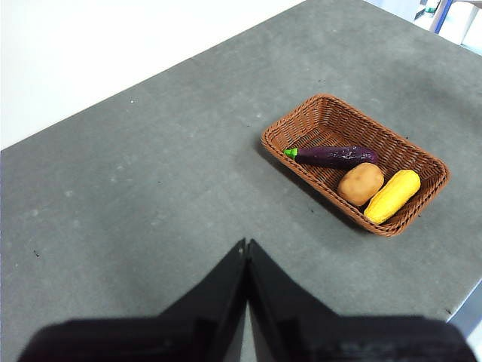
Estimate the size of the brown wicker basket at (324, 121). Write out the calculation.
Real size ≈ 29.6 cm
Edge pixels: (295, 107), (421, 210)
Size in pixels = sqrt((421 - 295)^2 + (210 - 107)^2) = 163 px
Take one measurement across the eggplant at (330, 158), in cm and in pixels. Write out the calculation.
Real size ≈ 4.0 cm
Edge pixels: (330, 146), (331, 167)
Size in pixels = sqrt((331 - 330)^2 + (167 - 146)^2) = 21 px
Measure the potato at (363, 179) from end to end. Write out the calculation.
Real size ≈ 7.8 cm
Edge pixels: (345, 198), (377, 166)
Size in pixels = sqrt((377 - 345)^2 + (198 - 166)^2) = 45 px
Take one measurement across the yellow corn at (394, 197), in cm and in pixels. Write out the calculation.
Real size ≈ 4.1 cm
Edge pixels: (383, 187), (402, 205)
Size in pixels = sqrt((402 - 383)^2 + (205 - 187)^2) = 26 px
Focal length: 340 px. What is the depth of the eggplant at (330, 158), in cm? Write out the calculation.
Distance from the camera = focal length * real size / size in pixels = 340 * 4.0 / 21 = 64.8 cm
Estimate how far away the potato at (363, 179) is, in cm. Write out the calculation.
Distance from the camera = focal length * real size / size in pixels = 340 * 7.8 / 45 = 58.9 cm
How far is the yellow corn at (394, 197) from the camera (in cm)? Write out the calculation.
Distance from the camera = focal length * real size / size in pixels = 340 * 4.1 / 26 = 53.6 cm
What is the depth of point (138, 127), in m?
0.758
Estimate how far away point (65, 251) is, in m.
0.585
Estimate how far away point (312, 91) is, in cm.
81.3
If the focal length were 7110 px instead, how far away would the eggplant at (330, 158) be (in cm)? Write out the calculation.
Distance from the camera = focal length * real size / size in pixels = 7110 * 4.0 / 21 = 1354.3 cm
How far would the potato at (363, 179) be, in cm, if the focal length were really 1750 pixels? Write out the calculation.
Distance from the camera = focal length * real size / size in pixels = 1750 * 7.8 / 45 = 303.3 cm
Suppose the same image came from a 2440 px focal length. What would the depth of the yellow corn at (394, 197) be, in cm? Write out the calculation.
Distance from the camera = focal length * real size / size in pixels = 2440 * 4.1 / 26 = 384.8 cm
